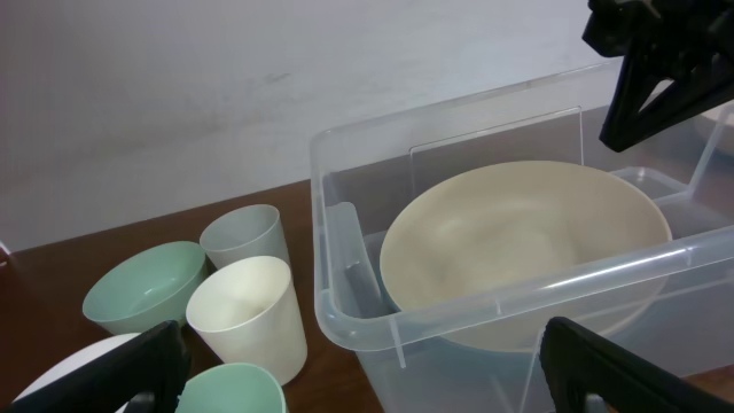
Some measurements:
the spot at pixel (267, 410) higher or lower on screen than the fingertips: lower
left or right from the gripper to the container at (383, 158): right
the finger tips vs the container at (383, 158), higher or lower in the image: lower
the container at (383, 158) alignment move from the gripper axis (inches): 0.6 to the right and 2.2 down
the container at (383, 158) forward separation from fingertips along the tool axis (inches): 12.1
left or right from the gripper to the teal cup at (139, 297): left
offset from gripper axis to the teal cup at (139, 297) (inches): 10.2 to the left and 8.0 down
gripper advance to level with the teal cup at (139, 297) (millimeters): 257
